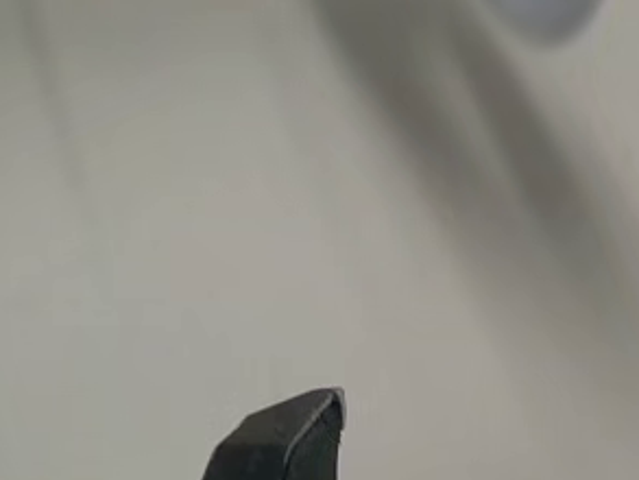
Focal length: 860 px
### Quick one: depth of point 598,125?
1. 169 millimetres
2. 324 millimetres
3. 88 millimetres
2. 324 millimetres

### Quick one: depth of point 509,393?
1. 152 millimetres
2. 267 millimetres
2. 267 millimetres

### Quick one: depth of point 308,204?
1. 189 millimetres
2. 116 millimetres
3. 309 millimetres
3. 309 millimetres

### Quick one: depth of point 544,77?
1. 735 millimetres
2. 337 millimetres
2. 337 millimetres

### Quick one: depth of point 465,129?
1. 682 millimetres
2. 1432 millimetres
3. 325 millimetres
3. 325 millimetres

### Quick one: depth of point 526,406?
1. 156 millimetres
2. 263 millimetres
2. 263 millimetres

